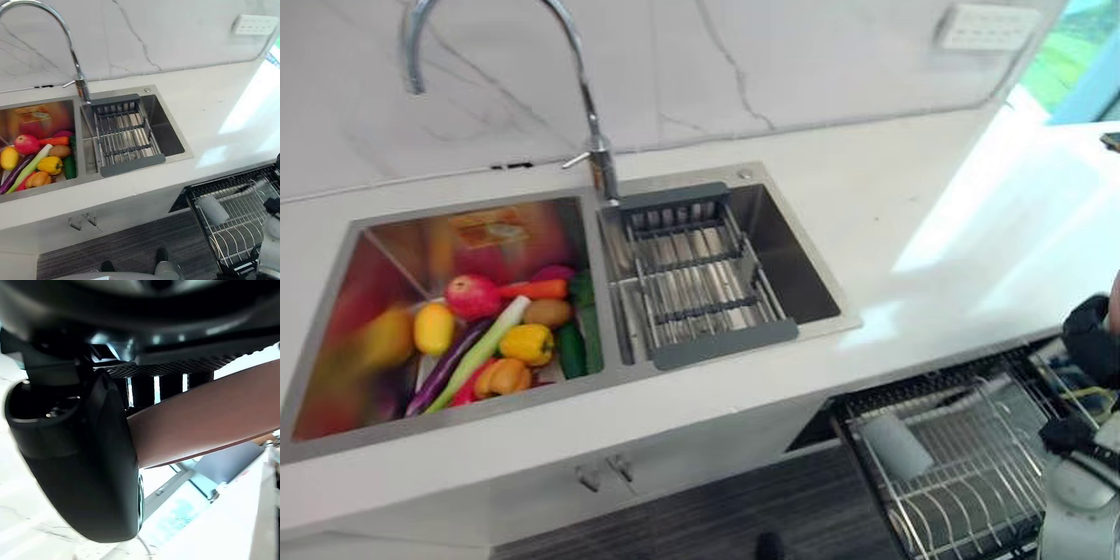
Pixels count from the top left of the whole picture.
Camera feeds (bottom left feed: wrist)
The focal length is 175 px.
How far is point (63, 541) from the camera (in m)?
0.619
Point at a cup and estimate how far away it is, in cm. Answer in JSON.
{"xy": [224, 409], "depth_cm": 8.1}
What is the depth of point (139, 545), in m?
0.760
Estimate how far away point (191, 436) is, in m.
0.084
